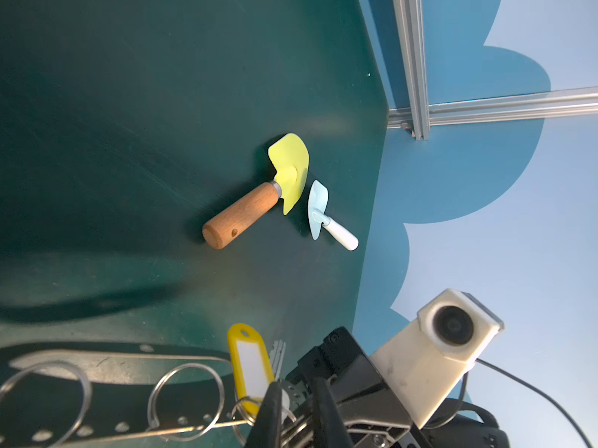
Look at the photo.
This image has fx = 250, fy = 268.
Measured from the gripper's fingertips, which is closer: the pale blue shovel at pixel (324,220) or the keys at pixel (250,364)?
the keys
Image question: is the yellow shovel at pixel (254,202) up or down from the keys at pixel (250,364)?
up
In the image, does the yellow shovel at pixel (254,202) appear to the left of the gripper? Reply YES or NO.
YES
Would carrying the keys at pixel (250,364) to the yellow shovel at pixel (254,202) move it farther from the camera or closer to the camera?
farther
